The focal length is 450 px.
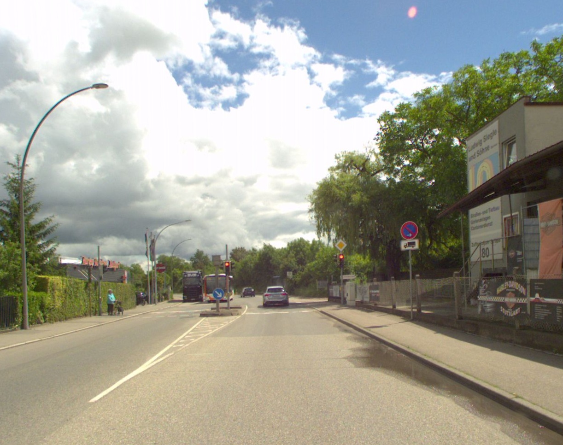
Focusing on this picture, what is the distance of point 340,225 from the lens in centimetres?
3231

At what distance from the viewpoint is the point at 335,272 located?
55.2 m

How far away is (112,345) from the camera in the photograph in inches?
478

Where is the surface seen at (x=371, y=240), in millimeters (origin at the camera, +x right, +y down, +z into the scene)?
(7646, 1599, 37808)

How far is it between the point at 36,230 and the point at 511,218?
82.7 ft

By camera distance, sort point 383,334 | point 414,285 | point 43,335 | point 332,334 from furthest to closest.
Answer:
point 414,285, point 43,335, point 332,334, point 383,334

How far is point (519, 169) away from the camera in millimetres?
12209

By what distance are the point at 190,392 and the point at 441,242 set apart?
34148 millimetres

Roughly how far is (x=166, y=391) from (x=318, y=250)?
179ft

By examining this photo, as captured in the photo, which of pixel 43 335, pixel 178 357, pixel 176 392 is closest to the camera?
pixel 176 392

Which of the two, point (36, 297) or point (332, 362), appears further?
point (36, 297)

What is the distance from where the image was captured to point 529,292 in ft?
27.9

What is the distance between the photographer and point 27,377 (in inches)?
308

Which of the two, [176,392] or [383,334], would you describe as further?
[383,334]

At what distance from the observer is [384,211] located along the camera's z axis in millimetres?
32259

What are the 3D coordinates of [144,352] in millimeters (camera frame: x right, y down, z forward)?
(-3206, 3025, 10194)

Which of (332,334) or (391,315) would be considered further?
(391,315)

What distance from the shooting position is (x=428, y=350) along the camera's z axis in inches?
342

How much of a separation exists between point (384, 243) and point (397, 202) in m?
2.94

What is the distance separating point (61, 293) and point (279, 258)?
176 feet

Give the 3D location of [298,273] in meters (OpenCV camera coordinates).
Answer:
(2.59, 7.52, 65.16)

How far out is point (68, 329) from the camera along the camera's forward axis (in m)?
18.4

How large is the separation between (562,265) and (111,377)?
363 inches
